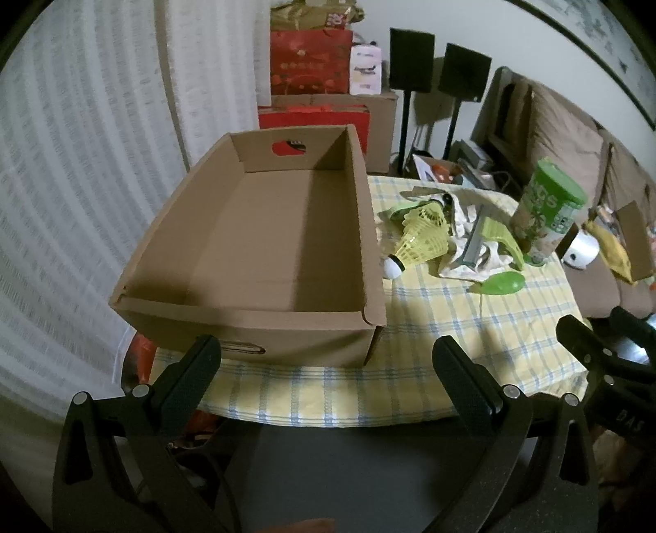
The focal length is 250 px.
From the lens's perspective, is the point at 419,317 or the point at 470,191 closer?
the point at 419,317

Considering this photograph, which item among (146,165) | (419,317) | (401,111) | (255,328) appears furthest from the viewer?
(401,111)

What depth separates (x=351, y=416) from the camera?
189 millimetres

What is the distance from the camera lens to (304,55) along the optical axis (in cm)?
50.8

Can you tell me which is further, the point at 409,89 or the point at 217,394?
the point at 409,89

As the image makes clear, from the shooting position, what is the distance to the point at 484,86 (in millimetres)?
653

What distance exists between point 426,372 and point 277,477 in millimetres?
169

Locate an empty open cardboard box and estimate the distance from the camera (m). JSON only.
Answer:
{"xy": [254, 230], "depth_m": 0.343}

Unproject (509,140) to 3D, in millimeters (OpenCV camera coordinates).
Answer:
(787, -533, 781)

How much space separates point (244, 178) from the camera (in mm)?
439

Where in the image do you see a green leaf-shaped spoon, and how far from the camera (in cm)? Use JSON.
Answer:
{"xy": [500, 283], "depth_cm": 27.6}

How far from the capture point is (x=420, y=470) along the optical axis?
154mm

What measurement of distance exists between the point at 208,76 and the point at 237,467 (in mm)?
519

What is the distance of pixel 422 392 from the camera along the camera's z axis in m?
0.20

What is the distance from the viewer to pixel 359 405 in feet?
0.64

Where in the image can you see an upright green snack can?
(550,209)

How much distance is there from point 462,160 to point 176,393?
0.95 metres

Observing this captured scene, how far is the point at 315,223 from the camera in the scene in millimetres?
349

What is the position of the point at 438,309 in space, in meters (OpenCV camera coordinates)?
(0.125, 0.051, 0.261)

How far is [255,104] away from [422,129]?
86.0 centimetres
